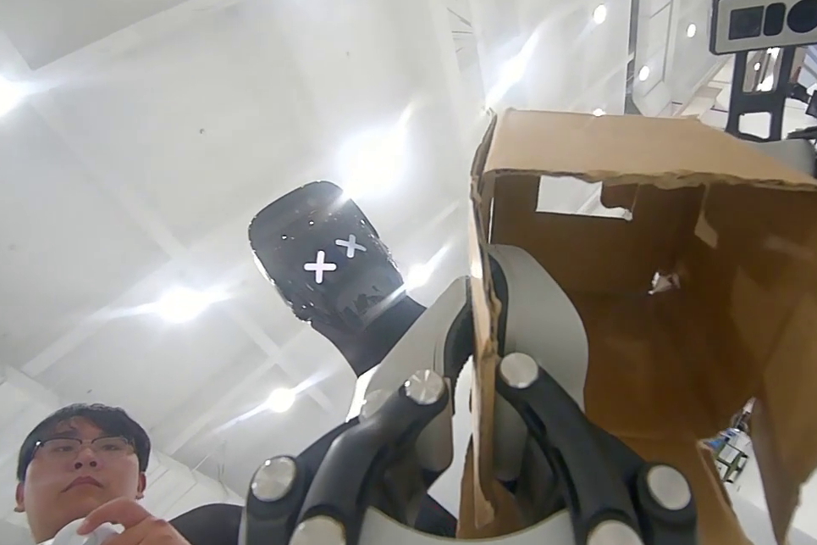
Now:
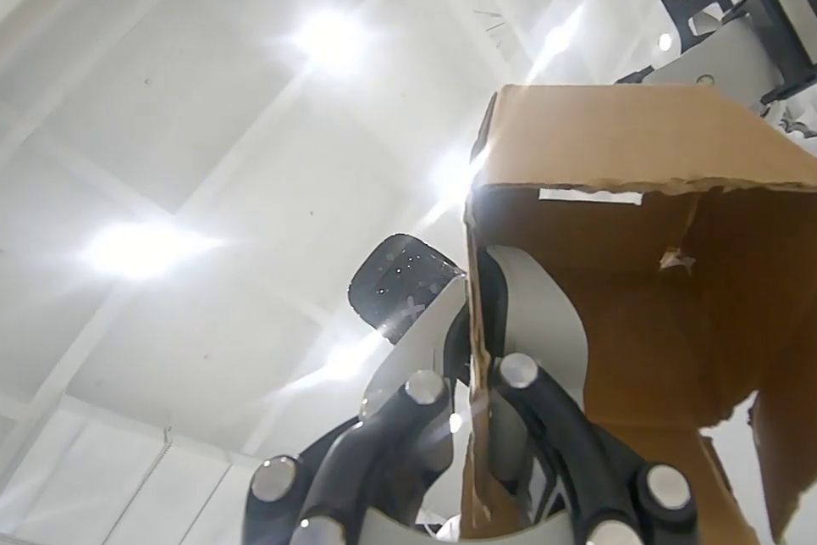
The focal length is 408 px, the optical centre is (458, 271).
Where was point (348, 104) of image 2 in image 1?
[288, 36]
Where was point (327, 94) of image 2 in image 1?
[269, 15]
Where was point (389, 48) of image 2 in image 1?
[351, 1]
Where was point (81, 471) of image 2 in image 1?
out of view
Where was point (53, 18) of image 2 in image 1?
out of view
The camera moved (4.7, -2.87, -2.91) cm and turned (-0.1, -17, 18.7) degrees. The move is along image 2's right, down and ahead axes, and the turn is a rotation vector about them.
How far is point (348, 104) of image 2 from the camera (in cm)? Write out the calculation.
Same point in image 1: (288, 36)
Lens distortion: too large to triangulate
Estimated depth: about 354.3 cm
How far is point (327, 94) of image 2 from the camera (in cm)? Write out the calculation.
Same point in image 1: (269, 15)
Lens distortion: too large to triangulate
Estimated depth: about 345.6 cm
